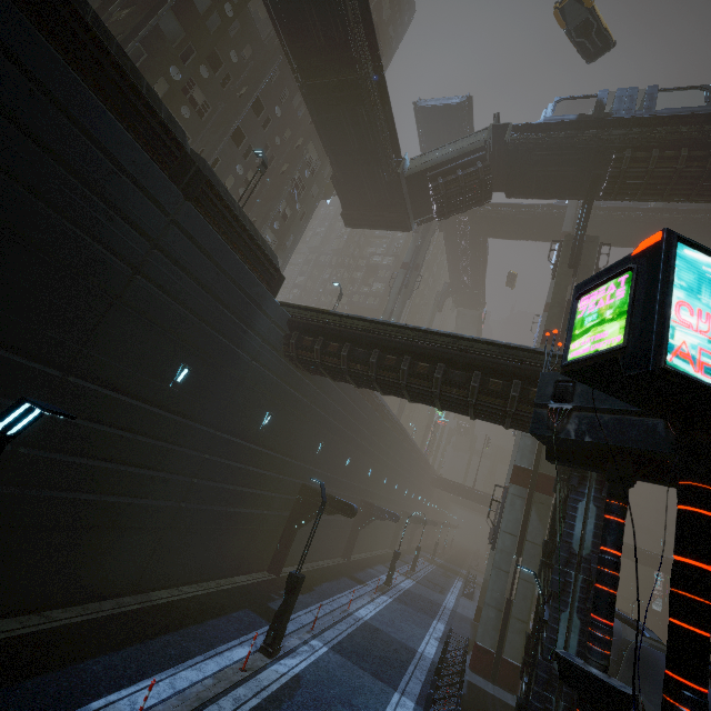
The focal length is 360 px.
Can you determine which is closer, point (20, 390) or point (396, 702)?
point (20, 390)

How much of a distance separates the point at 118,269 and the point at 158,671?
10548 mm

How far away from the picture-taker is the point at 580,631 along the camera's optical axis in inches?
374

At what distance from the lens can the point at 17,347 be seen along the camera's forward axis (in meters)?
8.11

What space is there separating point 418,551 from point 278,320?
31.8m

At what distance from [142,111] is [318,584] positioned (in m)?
23.3

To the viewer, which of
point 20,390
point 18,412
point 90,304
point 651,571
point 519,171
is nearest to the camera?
point 18,412

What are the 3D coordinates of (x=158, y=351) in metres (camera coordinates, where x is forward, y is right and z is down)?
(11.26, -6.24, -0.12)

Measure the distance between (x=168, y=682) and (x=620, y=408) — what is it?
1206 cm

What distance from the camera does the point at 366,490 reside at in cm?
3212

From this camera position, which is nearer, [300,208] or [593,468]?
[593,468]

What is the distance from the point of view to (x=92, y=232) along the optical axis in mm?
8789

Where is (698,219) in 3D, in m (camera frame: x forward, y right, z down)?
(35.66, 34.37, -13.65)

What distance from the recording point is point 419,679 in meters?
14.4

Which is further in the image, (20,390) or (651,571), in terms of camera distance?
(651,571)

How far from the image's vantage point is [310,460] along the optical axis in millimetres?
21891

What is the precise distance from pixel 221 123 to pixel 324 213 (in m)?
56.4

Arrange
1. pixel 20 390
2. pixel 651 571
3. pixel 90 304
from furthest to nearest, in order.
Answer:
1. pixel 651 571
2. pixel 90 304
3. pixel 20 390

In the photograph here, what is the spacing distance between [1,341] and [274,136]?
89.2 feet

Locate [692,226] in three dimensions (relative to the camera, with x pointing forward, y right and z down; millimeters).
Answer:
(36219, 34351, -13186)

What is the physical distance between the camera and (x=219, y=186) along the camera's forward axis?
1259 centimetres

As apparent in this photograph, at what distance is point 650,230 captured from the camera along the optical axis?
126 feet

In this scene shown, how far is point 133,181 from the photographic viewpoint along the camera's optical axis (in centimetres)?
945
